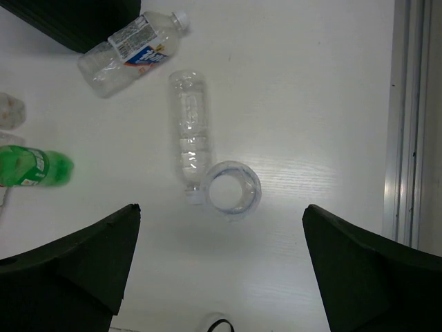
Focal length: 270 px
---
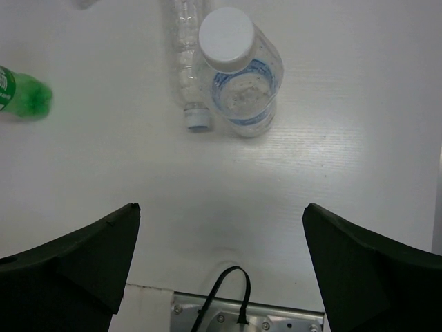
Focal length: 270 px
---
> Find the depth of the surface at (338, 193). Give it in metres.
0.348 m
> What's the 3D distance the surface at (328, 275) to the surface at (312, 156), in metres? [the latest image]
0.255 m
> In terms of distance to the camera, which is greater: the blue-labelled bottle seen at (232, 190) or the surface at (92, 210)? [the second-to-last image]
the surface at (92, 210)
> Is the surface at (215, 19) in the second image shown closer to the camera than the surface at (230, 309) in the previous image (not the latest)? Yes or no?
yes
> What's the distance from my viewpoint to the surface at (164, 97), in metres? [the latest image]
0.381 m
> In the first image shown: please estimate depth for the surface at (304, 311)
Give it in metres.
0.433 m
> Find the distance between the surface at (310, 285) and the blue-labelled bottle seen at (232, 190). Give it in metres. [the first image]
0.292 m
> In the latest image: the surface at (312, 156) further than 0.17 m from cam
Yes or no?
yes
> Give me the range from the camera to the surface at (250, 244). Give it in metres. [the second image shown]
0.366 m
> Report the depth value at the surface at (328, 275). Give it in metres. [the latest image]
0.114 m
